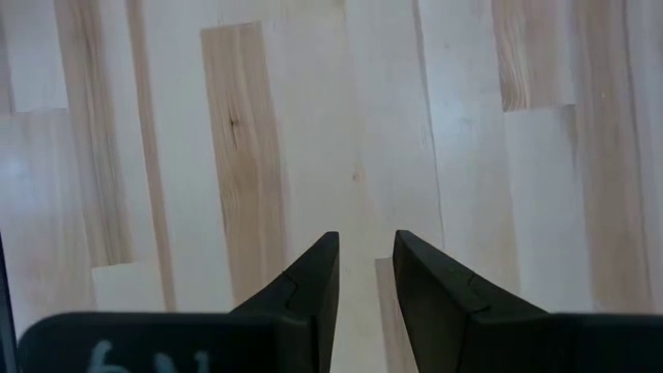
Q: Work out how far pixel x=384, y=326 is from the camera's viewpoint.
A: Its depth is about 21.0 centimetres.
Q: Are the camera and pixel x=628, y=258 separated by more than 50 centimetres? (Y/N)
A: N
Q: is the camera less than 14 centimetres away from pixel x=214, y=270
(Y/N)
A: N
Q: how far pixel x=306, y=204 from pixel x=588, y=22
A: Roughly 20.4 centimetres in a straight line.
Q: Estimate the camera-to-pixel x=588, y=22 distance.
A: The depth is 20.2 centimetres.
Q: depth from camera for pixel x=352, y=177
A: It's roughly 20.7 centimetres from the lens.
